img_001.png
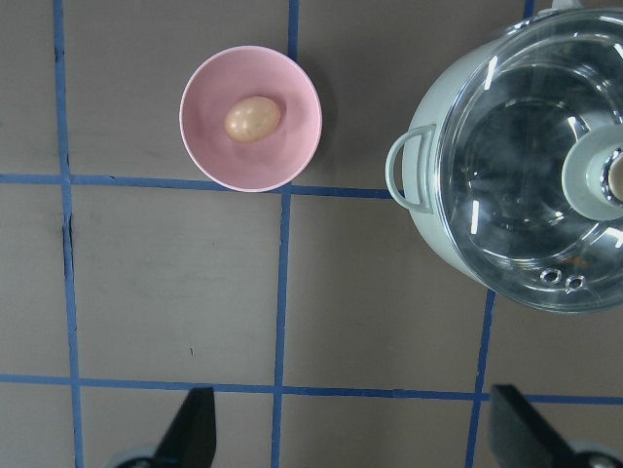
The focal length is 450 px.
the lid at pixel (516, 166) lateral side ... right
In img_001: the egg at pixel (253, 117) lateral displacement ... left by 7 cm
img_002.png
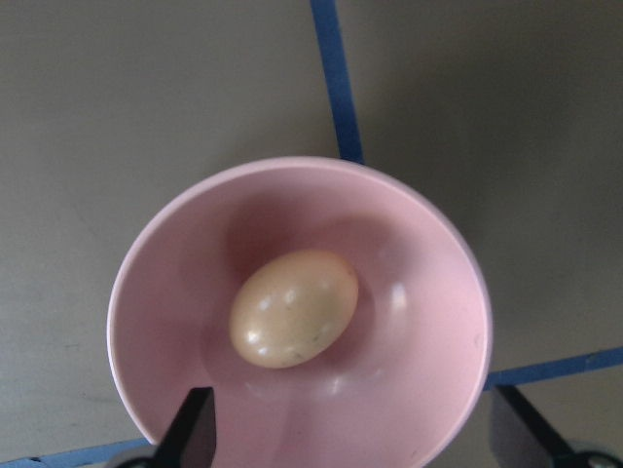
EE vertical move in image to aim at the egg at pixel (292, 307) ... up
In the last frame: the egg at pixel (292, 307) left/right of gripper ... left
